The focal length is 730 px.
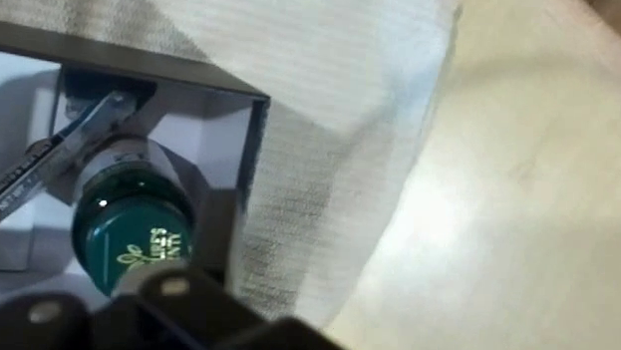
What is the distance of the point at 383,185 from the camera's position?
1.315 feet

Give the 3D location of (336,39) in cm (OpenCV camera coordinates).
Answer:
(1.3, -7.1, 37.7)

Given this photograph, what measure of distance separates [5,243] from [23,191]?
5.1 centimetres

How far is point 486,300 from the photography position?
1.481 feet

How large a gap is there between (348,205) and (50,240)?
6.12 inches

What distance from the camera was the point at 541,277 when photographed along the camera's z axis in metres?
0.46

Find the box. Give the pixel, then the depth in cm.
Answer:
[33, 39], 31.2 cm

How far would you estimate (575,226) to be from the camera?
454 millimetres

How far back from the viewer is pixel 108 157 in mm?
331

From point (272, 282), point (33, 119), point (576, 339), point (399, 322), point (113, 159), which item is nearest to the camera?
point (113, 159)

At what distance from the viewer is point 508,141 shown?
0.43 meters

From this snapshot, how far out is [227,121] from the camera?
36.9cm

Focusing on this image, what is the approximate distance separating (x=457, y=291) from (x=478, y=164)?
0.261 feet

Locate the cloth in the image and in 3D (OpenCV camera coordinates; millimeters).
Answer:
[342,46], at (16, -67, 378)

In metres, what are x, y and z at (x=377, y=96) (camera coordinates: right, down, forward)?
(0.036, -0.042, 0.389)

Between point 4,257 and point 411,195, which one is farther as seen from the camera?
point 411,195

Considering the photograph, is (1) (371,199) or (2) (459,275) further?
(2) (459,275)

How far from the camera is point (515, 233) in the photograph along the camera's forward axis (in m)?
0.44

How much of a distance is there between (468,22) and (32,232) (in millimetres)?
252
